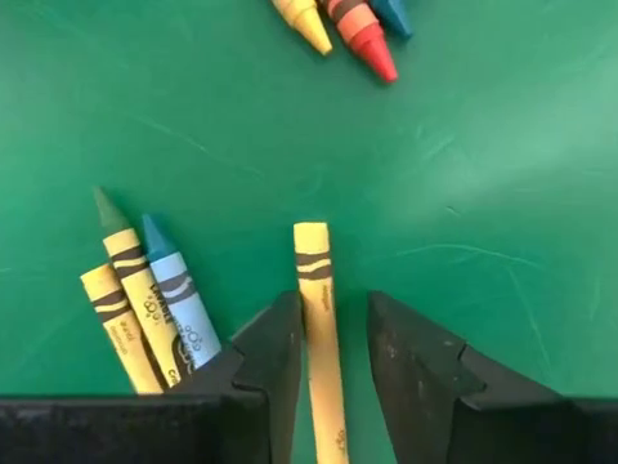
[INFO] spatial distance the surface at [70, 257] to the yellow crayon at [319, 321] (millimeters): 73
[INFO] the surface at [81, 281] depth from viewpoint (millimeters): 116
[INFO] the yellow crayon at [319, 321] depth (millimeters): 105
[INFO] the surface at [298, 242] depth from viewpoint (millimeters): 105
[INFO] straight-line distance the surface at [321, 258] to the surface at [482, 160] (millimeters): 46
